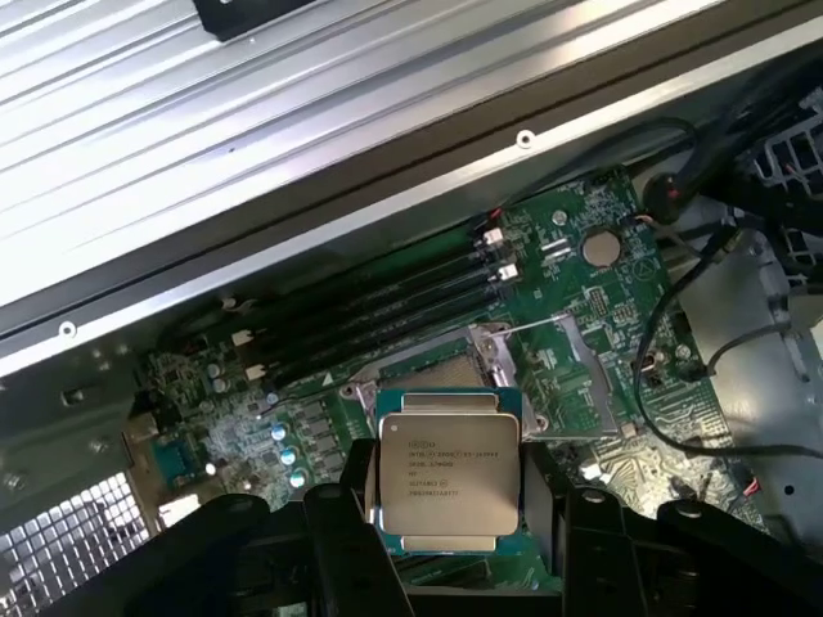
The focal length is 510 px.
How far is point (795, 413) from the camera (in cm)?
29.0
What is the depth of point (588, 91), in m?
0.132
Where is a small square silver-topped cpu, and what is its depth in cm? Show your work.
Position in the image: (450, 465)
Edges: (449, 414), (449, 535)
Apparent size = 535 - 414 = 121 px
Physical size ≈ 3.4 cm
Depth = focal length × physical size / apparent size = 510 × 3.4 / 121 = 14.3 cm
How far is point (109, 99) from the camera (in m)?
0.319
